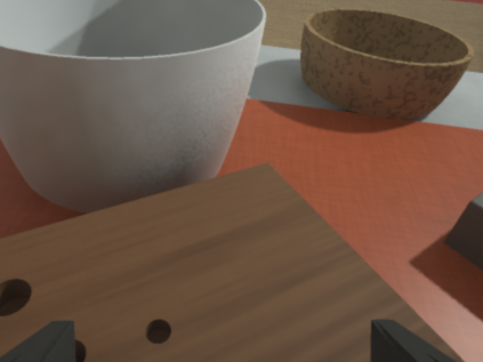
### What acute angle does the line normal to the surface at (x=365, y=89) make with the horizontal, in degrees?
9 deg

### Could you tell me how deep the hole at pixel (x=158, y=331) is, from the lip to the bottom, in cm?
0.5 cm

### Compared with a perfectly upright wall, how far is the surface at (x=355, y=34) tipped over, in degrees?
8 deg

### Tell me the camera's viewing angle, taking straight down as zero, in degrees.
50 deg

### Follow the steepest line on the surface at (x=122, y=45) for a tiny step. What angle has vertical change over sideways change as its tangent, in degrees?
81 deg

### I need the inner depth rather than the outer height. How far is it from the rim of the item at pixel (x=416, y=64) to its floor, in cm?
3.6 cm

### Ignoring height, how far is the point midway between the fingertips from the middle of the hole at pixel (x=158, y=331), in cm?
1.9 cm

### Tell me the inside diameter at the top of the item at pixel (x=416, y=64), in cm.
10.9 cm

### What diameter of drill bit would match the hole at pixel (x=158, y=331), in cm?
0.7 cm

